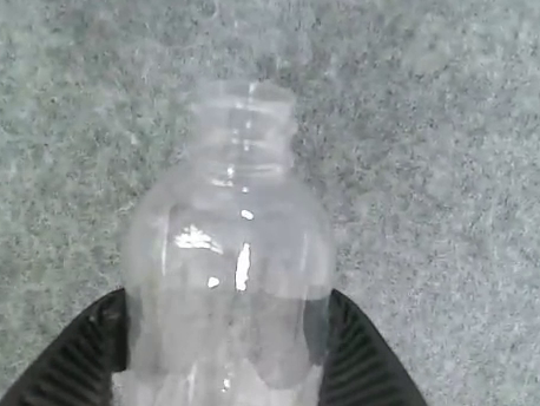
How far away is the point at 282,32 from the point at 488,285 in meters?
0.15

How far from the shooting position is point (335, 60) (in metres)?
0.21

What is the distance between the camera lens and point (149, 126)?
7.58 inches

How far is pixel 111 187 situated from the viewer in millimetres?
192

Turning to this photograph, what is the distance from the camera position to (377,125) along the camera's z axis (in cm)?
22.3

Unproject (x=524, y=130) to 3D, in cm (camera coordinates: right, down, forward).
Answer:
(11.6, -3.3, 25.0)

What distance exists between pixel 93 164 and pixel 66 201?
1.6cm

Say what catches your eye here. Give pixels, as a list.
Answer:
- clear uncapped bottle [224,255]

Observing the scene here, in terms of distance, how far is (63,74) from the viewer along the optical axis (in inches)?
7.12

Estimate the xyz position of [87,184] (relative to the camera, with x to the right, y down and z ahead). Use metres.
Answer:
(-0.065, -0.007, 0.189)

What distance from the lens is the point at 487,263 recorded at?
0.838ft

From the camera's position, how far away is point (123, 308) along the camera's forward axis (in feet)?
0.41

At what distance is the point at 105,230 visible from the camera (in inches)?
7.62

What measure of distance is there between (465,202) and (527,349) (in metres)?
0.09

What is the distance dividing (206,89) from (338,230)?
0.08 metres
